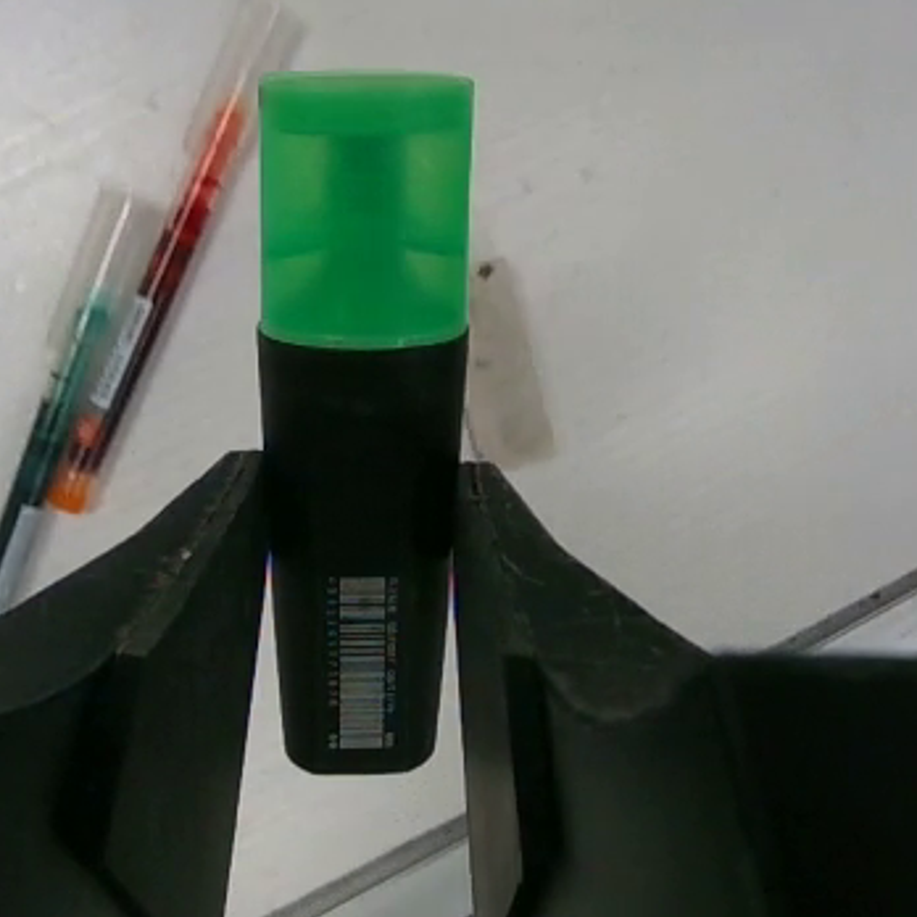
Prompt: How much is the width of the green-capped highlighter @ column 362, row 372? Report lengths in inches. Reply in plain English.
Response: A grasp on the green-capped highlighter @ column 362, row 372 requires a jaw opening of about 1.0in.

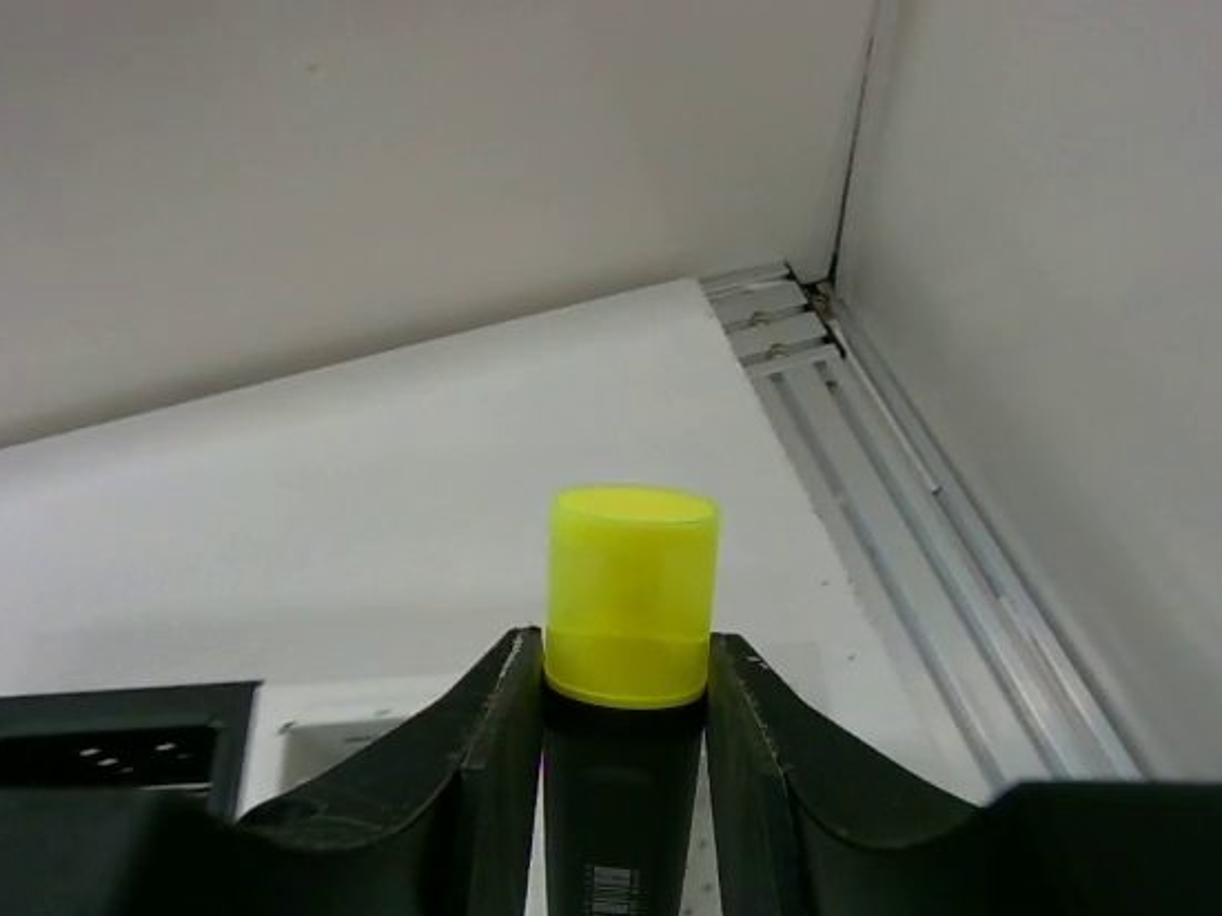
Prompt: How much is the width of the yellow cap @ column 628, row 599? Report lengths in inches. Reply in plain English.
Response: A grasp on the yellow cap @ column 628, row 599 requires a jaw opening of about 1.0in.

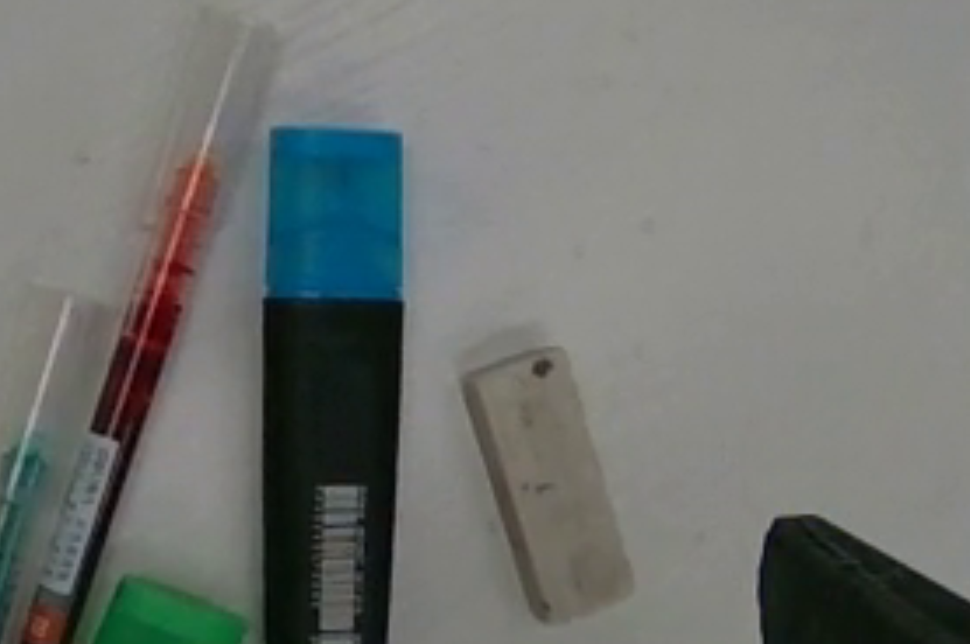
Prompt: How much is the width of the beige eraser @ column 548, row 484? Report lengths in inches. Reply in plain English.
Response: A grasp on the beige eraser @ column 548, row 484 requires a jaw opening of about 0.9in.

